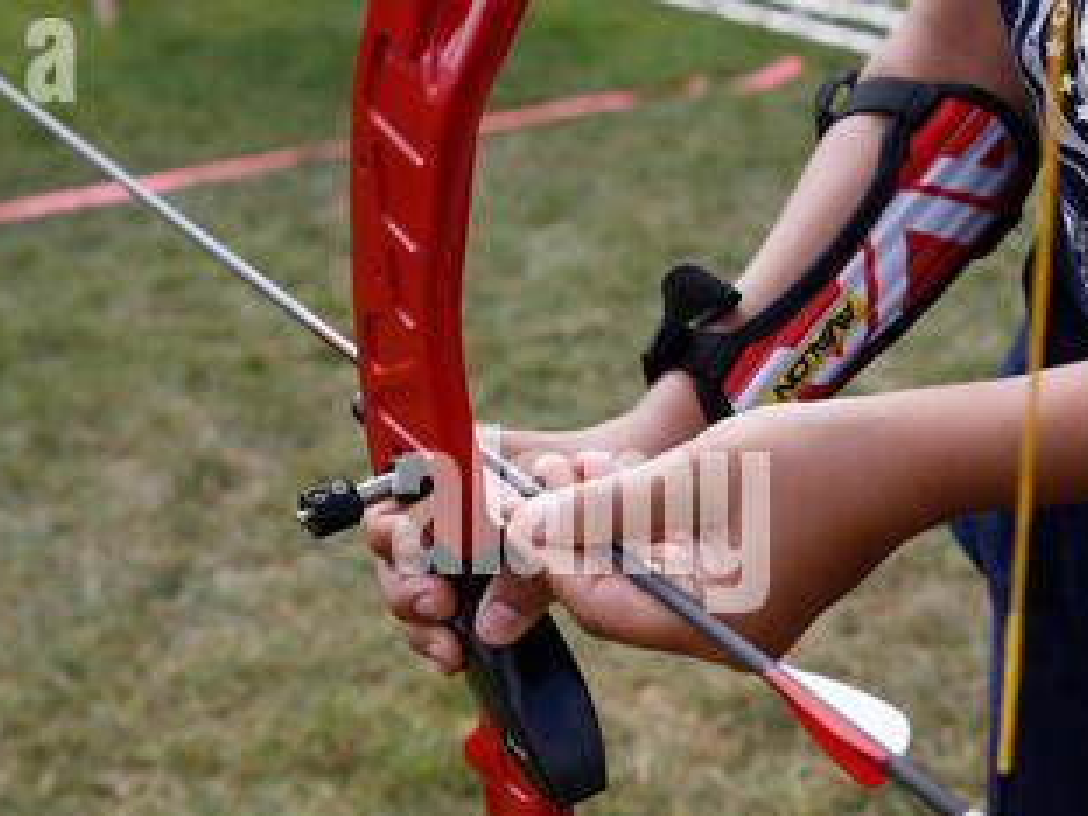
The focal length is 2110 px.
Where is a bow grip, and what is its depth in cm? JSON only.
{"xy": [533, 702], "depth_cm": 84.2}
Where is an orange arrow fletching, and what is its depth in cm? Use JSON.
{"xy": [830, 730], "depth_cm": 65.9}
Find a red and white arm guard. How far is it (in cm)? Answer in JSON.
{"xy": [872, 253], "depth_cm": 90.6}
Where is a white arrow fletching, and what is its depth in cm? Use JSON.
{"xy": [858, 709], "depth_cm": 68.2}
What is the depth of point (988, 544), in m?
0.960
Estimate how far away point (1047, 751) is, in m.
0.949
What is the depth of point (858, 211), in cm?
90.6
